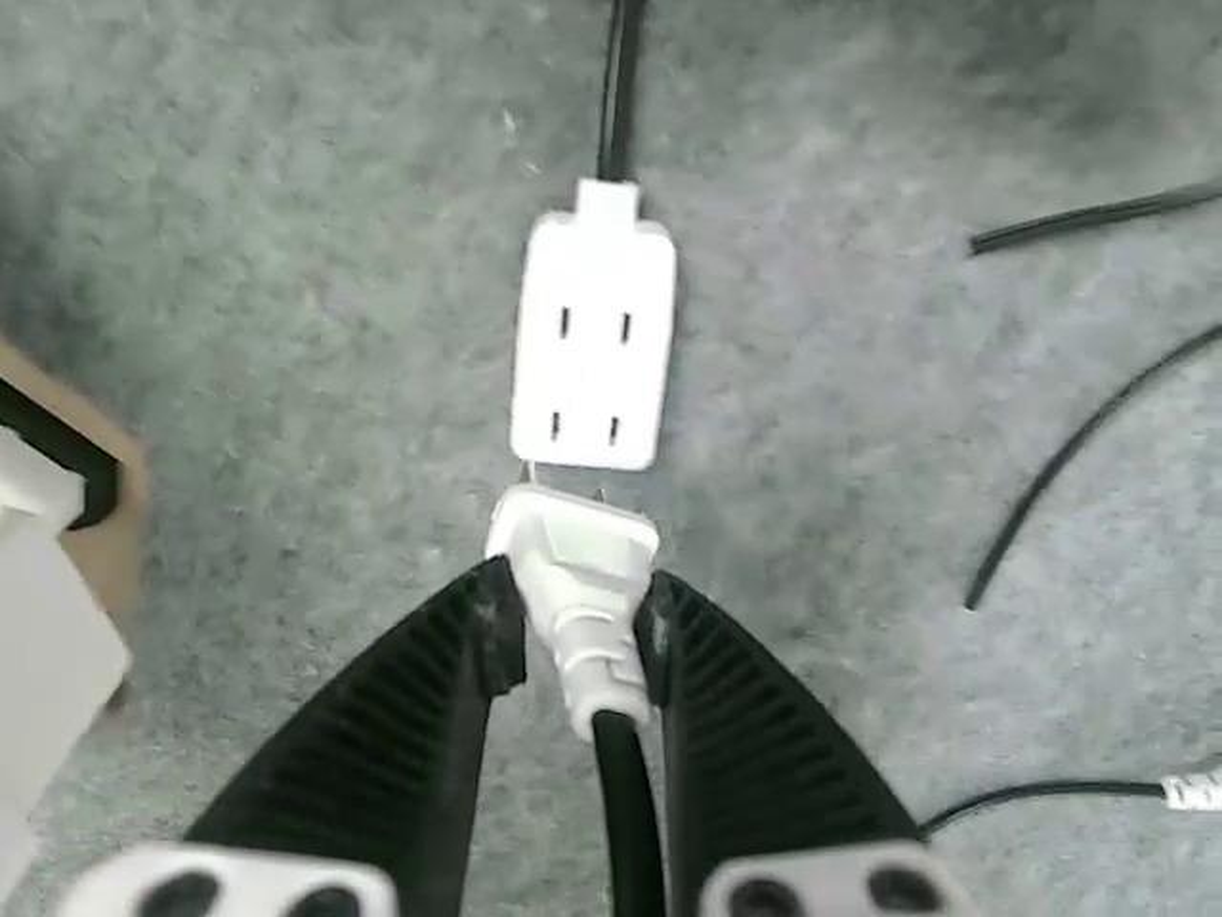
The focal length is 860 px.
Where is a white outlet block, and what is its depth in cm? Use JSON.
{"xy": [596, 341], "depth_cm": 16.6}
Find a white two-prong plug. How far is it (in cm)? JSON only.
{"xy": [579, 564], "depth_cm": 12.2}
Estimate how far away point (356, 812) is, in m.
0.082
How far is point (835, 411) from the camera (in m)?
0.199
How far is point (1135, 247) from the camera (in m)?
0.188
